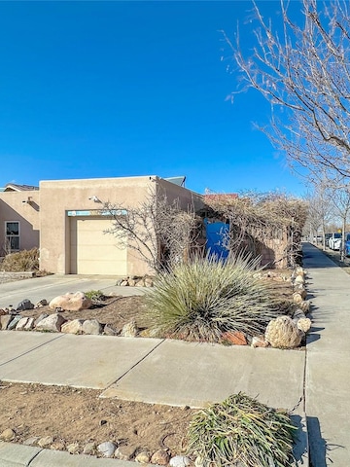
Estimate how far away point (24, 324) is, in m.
6.363
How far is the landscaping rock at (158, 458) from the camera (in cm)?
269.3
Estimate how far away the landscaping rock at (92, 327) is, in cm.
602.7
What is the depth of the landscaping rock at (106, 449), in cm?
282.6
